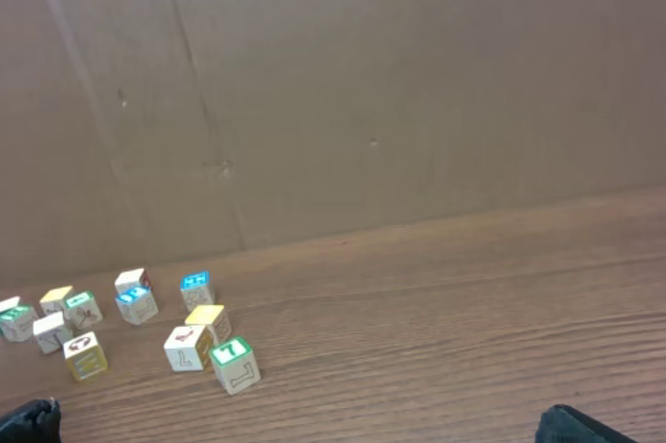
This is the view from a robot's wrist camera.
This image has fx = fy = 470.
In image coordinates where x increases rightward, what sign, negative or positive, does the horizontal displacement from the pale wooden cube at column 86, row 359 to the teal-sided cube at column 231, row 356 have?
[A] negative [B] positive
Answer: [B] positive
If the teal-sided cube at column 231, row 356 were moved to the opposite side of the gripper, would it then be to the right of the gripper from the camera's view?
[A] yes [B] no
Answer: [A] yes
Would a leftward sideways sweep of the gripper, in the camera's view, be the direction that could clip the pale wooden cube at column 86, row 359?
[A] yes [B] no
Answer: [A] yes
